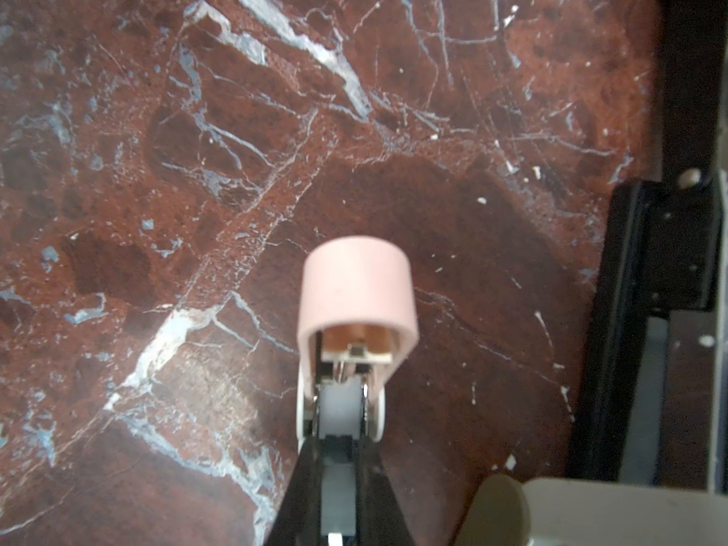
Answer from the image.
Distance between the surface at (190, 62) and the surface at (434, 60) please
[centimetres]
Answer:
9.8cm.
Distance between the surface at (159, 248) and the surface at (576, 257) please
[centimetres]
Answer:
16.7cm.
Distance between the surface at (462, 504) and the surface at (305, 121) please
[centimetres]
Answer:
15.4cm.
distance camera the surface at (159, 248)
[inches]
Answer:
4.4in.
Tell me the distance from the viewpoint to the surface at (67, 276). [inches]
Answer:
4.2in.
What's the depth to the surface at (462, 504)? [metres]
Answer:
0.124m.
